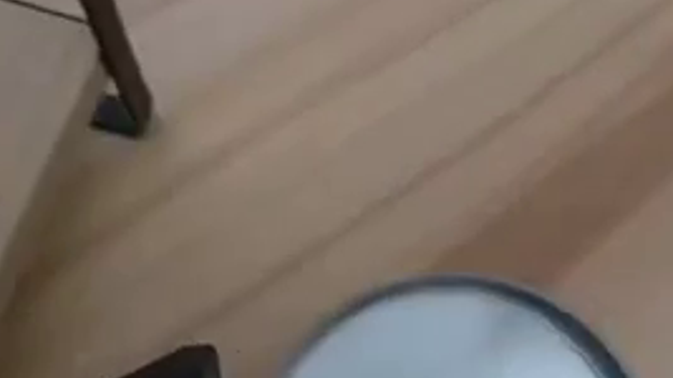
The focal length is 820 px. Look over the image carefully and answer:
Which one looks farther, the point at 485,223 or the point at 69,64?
the point at 485,223

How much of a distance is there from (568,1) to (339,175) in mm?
103

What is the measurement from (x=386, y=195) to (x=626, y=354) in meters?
0.086

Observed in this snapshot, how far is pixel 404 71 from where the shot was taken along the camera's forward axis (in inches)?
10.47

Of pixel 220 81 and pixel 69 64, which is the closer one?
pixel 69 64

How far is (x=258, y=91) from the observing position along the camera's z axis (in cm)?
26.2

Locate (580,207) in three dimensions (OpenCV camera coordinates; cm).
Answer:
(7.7, 0.6, 24.9)

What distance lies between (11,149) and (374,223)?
0.099 meters

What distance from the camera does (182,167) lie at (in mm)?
251

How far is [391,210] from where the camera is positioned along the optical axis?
9.73 inches

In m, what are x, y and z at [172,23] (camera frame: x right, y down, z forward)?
(-0.050, -0.051, 0.271)

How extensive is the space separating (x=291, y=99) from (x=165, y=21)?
1.88 inches

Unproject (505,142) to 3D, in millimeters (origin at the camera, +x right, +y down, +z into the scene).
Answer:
(54, -15, 257)

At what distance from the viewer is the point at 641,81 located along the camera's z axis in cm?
26.7

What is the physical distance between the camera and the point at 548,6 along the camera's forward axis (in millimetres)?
278

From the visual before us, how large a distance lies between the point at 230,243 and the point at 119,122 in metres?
0.048

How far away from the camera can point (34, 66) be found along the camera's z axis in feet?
0.694

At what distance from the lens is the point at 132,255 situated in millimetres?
240

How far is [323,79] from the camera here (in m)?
0.264

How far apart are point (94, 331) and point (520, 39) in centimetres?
16.1
